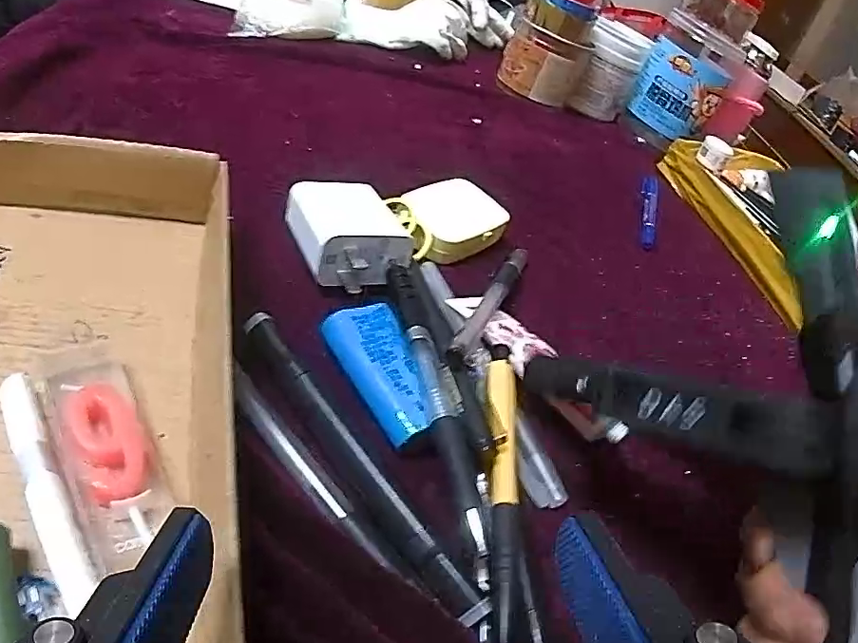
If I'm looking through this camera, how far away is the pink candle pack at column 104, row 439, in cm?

17.3 cm

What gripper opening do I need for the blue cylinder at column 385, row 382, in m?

0.028 m

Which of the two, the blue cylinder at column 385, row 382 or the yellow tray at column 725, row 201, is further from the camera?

the yellow tray

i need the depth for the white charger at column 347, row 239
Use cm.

25.8 cm

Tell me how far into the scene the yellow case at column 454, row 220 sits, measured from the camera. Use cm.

32.0 cm

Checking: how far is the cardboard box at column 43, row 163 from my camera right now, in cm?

22.9 cm

